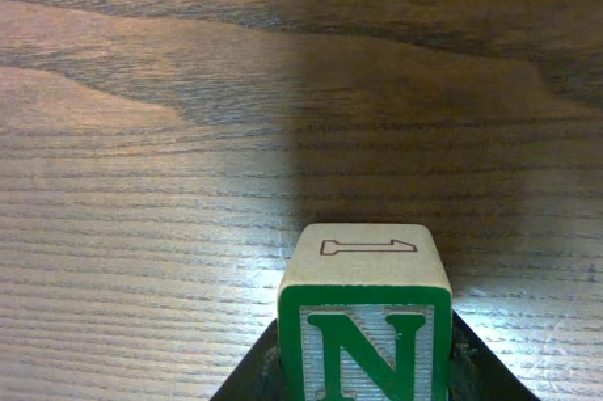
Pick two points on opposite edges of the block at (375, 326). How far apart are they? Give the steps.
True size ~ 3.1 cm
Edge pixels: (278, 326), (450, 326)
Size in the image = 450 - 278 = 172 px
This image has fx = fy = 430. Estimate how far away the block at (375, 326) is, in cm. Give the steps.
Depth = focal length * true size / size in the image = 430 * 3.1 / 172 = 7.8 cm
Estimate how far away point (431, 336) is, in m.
0.076
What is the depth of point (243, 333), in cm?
11.6
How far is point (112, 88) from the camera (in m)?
0.100
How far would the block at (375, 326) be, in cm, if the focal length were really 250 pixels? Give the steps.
Depth = focal length * true size / size in the image = 250 * 3.1 / 172 = 4.5 cm
